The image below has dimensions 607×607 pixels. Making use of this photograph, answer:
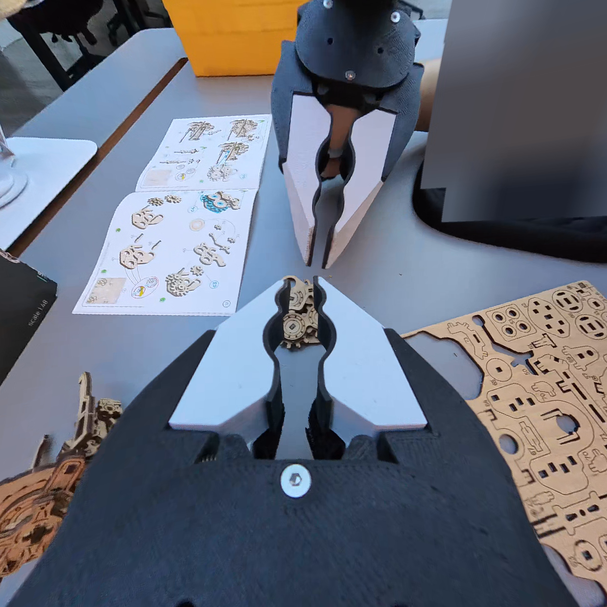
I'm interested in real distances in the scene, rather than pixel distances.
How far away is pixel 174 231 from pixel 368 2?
0.717 ft

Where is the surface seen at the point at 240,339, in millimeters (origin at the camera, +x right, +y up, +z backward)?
(-22, -13, -91)

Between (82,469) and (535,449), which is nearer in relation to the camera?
(82,469)

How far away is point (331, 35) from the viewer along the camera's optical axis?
0.498 feet

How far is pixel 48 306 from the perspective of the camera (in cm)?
21.7

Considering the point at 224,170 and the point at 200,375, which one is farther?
the point at 224,170

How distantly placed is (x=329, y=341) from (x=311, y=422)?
0.091 m

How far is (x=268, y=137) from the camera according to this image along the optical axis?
1.062 feet

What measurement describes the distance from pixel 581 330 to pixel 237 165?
344 millimetres

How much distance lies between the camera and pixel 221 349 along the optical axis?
0.285 feet

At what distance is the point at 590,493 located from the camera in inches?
5.33

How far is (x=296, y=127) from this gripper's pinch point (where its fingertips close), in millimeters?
95

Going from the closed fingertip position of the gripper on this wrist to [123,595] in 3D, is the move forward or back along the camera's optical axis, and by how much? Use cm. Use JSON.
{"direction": "back", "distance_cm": 11.5}

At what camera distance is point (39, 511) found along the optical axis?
3.96 inches

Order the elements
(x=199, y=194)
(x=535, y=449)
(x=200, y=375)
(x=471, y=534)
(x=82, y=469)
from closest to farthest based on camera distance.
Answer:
(x=471, y=534), (x=200, y=375), (x=82, y=469), (x=535, y=449), (x=199, y=194)

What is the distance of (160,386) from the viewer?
7.4 centimetres

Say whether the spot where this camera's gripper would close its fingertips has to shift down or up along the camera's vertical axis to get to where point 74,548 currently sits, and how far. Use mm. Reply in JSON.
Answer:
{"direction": "down", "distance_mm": 58}

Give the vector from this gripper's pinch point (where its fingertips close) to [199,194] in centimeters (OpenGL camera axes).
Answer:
(-11.0, 10.1, -11.8)

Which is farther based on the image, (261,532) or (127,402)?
(127,402)

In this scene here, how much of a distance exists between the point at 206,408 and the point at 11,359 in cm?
23.3

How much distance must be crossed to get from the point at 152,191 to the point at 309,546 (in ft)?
1.121

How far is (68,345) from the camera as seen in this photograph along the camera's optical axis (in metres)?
0.201

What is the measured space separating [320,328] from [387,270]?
0.430 feet

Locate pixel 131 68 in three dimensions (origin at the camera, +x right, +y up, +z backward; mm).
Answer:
(-309, 422, -457)

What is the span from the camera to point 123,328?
205 millimetres

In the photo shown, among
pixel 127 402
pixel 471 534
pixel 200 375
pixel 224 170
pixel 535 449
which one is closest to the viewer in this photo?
pixel 471 534

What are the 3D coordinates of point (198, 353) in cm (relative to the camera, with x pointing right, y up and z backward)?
(-3.5, -1.7, -8.6)
